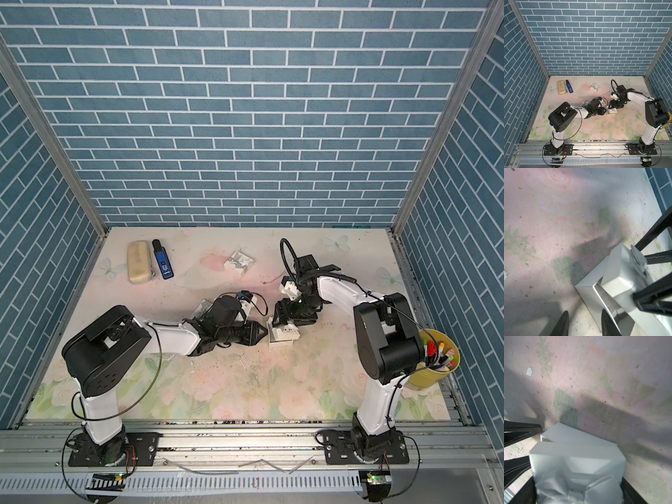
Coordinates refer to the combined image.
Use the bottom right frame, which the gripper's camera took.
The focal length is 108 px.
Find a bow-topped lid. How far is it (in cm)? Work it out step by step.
Pixel: (577, 456)
Edge pixels: (533, 475), (622, 475)
Size in the image = 622 - 533 = 89 px
Physical size ~ 6.2 cm
Depth = focal length * physical size / size in the image = 108 * 6.2 / 89 = 7.5 cm
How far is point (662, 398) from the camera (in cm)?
8.4
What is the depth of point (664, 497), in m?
0.107
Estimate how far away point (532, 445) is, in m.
0.181
